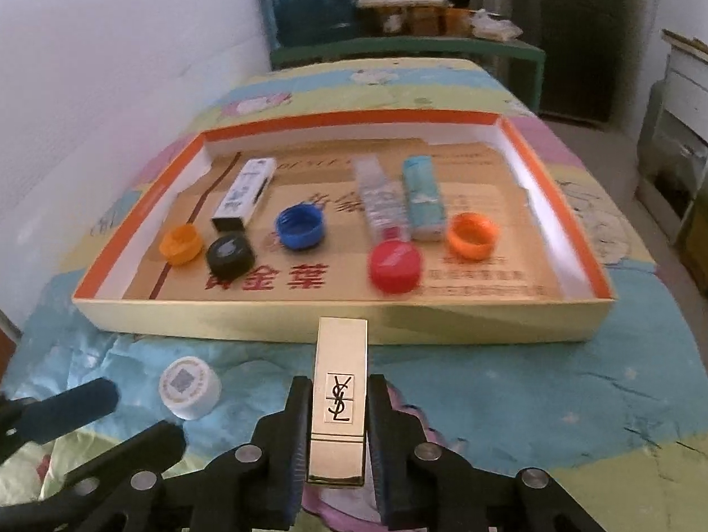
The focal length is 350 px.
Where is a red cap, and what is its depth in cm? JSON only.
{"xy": [395, 264], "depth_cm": 17.8}
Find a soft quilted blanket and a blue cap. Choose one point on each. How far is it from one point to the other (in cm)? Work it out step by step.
Soft quilted blanket: at (543, 406), depth ≈ 13.1 cm
Blue cap: at (300, 227), depth ≈ 21.3 cm
Offset across the image ≈ 14.8 cm
Depth offset = 21.3 − 13.1 = 8.2 cm
Total distance = √(offset across the image² + depth offset²) = √(14.8² + 8.2²) = 16.9 cm
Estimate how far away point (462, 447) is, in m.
0.126
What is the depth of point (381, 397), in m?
0.103
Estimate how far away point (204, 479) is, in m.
0.065
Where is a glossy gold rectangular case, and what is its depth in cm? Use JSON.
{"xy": [339, 406], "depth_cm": 10.5}
